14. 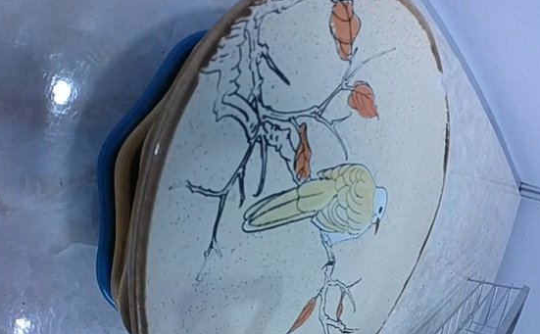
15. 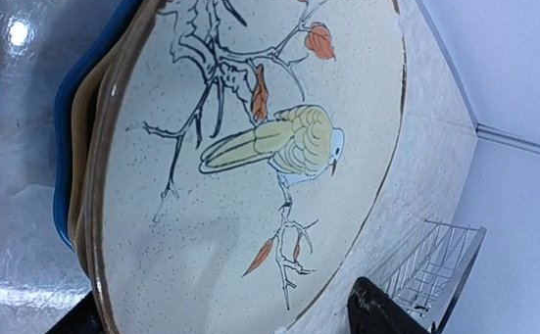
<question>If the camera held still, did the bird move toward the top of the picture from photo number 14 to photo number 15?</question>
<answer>Yes</answer>
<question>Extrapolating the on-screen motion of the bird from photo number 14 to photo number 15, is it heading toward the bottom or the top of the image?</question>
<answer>The top</answer>
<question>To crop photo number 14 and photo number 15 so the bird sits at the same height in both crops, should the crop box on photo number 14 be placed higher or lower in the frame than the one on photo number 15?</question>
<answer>Lower</answer>
